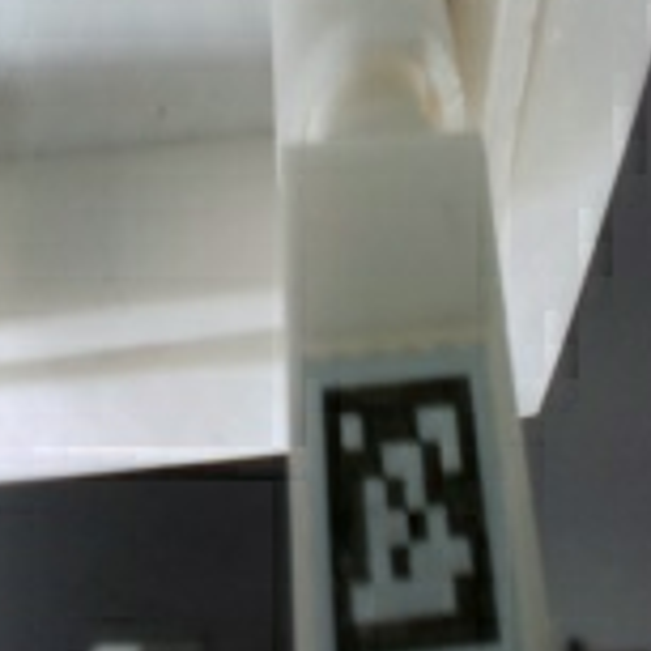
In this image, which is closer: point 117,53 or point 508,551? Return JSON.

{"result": "point 508,551"}

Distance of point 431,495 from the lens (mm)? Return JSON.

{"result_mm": 88}

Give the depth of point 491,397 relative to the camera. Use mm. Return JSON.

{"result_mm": 92}

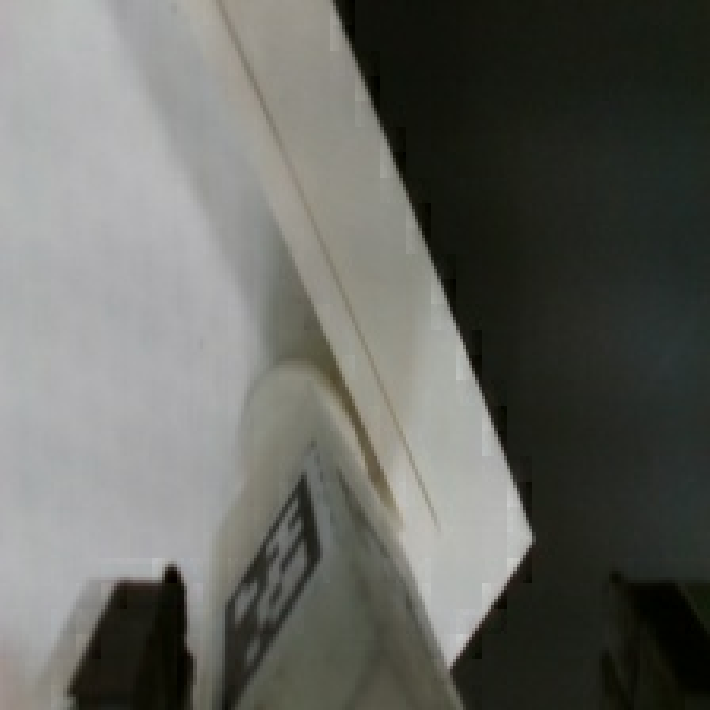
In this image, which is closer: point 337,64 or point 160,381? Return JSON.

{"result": "point 337,64"}

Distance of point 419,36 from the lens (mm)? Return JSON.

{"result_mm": 146}

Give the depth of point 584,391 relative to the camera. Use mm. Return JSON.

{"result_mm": 170}

